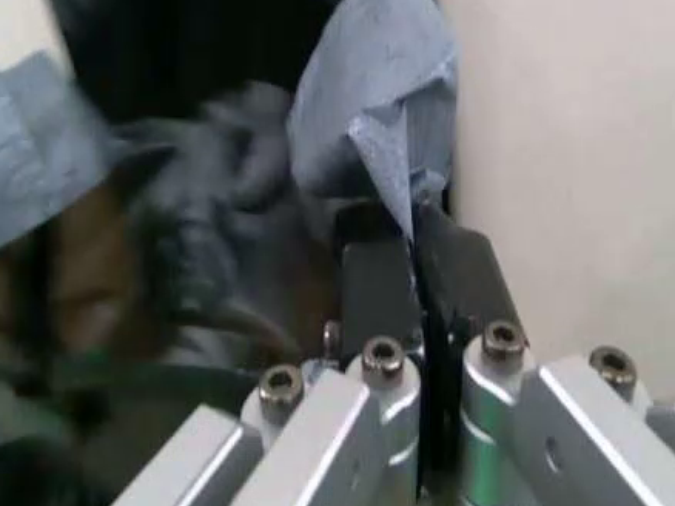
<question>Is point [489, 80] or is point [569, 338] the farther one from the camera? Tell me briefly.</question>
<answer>Probably point [569, 338].</answer>
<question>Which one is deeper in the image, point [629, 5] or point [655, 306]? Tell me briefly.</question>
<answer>Point [655, 306] is farther.</answer>
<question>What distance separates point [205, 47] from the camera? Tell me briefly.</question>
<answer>Depth: 40.5 cm.</answer>
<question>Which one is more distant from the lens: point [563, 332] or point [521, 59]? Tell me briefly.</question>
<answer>Point [563, 332] sits farther back.</answer>
